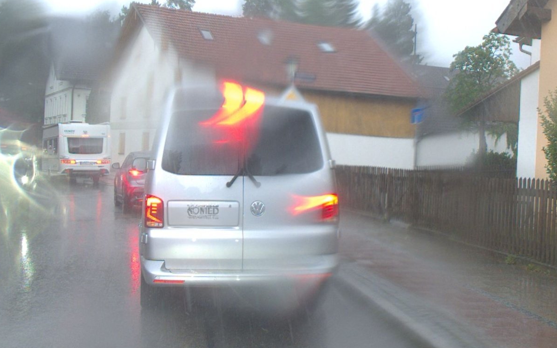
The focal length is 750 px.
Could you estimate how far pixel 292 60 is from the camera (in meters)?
42.5

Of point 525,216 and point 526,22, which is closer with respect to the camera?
point 525,216

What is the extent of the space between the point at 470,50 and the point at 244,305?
30.1 meters

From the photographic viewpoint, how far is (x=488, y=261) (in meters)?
10.7

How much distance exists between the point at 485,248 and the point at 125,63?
124 ft

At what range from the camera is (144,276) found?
255 inches

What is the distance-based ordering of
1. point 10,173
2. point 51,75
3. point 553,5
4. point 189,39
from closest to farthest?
point 553,5 < point 10,173 < point 189,39 < point 51,75

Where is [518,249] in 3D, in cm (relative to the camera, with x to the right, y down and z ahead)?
(323, 97, 1028)

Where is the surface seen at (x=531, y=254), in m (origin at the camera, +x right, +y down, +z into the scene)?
(3.32, 1.01, 10.01)

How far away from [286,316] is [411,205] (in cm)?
779

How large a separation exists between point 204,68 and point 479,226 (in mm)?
28460

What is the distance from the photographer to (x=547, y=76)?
14.5 m

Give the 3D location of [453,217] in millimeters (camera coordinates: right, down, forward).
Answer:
(2825, 669, 12263)

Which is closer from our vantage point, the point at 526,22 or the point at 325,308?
the point at 325,308

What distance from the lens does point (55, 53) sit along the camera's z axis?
6295 cm

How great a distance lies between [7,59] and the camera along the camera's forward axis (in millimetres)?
77043

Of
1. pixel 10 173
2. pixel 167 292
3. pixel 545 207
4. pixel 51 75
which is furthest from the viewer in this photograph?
pixel 51 75

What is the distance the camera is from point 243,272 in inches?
261

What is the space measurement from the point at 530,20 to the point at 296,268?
10.0 m

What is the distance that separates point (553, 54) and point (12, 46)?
239 feet

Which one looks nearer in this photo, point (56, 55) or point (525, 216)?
point (525, 216)

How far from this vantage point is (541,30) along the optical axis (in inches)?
593

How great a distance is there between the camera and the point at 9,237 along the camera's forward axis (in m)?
18.7
